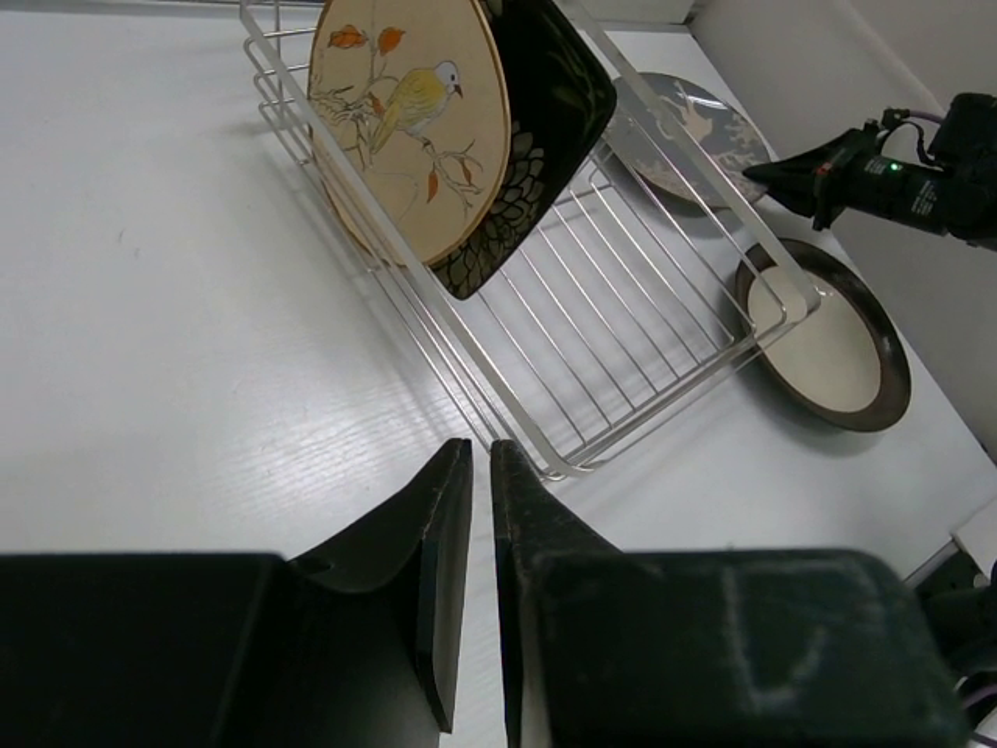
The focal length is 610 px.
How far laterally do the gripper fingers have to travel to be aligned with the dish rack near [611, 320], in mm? right 104 millimeters
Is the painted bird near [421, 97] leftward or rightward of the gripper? left
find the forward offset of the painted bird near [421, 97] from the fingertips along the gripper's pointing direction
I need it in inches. approximately 12.3 inches
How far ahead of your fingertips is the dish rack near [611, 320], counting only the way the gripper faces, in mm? approximately 307 millimeters
